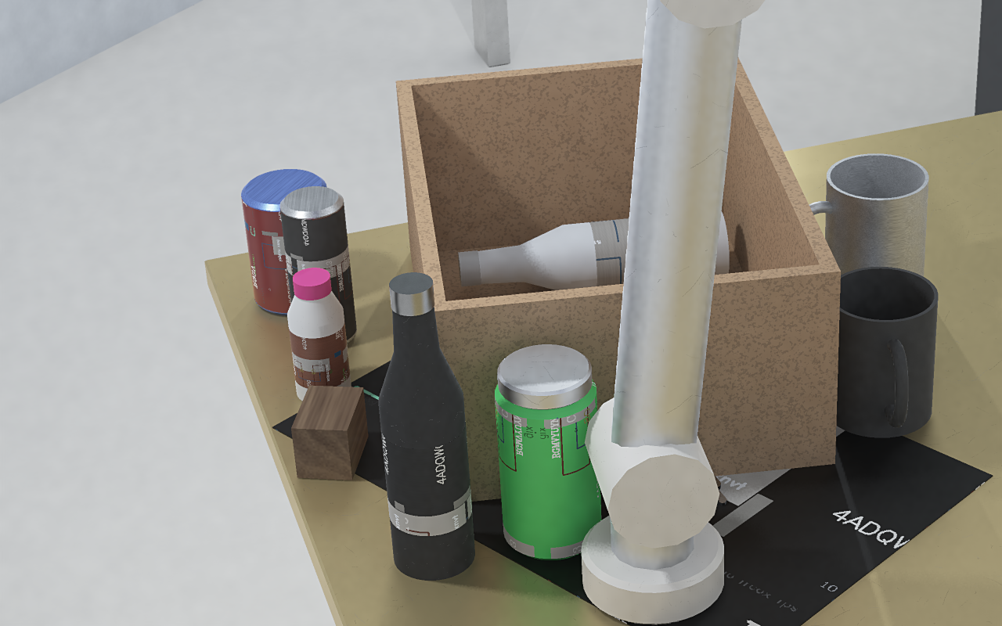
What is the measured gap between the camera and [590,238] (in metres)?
1.89

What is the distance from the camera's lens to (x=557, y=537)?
1.59m

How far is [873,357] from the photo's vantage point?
5.514ft

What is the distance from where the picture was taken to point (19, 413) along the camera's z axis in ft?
11.33

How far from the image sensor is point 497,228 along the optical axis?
2.00 metres

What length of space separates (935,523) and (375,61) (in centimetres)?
304.3

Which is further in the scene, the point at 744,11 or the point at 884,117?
the point at 884,117

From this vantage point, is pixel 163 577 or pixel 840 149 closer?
pixel 840 149

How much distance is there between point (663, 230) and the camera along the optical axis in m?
1.40

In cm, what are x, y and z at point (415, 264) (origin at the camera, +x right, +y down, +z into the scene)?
(-7.3, -4.2, 187.4)

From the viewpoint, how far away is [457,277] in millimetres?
1962

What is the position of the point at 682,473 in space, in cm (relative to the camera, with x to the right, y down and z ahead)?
(12.1, 10.8, 147.9)

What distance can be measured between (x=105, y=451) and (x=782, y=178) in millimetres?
1840

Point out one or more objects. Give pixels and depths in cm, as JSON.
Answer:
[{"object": "block", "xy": [329, 433], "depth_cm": 168.6}, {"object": "jar", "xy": [546, 451], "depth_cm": 154.9}]

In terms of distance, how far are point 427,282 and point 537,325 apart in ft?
0.42

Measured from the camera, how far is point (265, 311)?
193.7cm

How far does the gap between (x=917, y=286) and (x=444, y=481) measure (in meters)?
0.43
